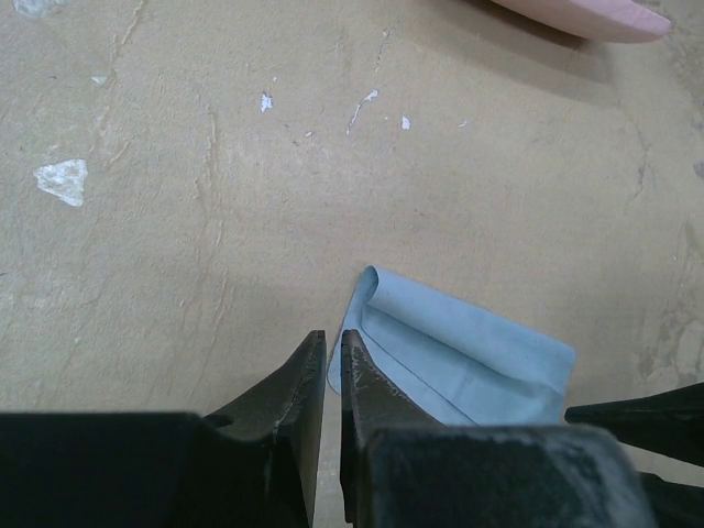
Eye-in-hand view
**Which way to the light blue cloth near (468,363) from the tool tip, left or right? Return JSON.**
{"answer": "right"}

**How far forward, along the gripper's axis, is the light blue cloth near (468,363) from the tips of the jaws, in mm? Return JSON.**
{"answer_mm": 27}

